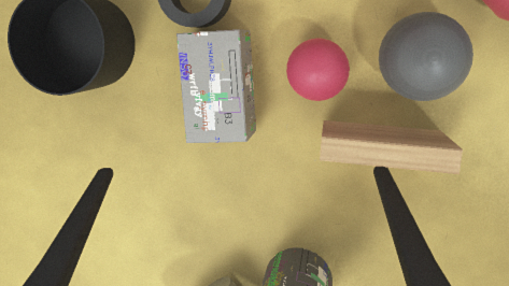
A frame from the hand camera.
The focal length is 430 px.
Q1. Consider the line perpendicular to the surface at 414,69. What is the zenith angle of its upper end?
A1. 25°

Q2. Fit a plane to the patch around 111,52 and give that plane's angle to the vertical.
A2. 0°

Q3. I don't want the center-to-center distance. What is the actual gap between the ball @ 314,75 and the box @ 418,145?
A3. 1.8 centimeters

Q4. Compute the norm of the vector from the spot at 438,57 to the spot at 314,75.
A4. 7.4 centimeters

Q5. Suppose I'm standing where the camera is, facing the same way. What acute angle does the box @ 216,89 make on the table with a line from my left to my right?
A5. 86°

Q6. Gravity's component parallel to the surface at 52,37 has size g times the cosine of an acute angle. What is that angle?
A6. 89°

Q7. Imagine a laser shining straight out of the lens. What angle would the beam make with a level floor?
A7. 73°

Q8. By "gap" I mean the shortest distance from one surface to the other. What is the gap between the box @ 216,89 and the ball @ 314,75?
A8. 2.8 centimeters

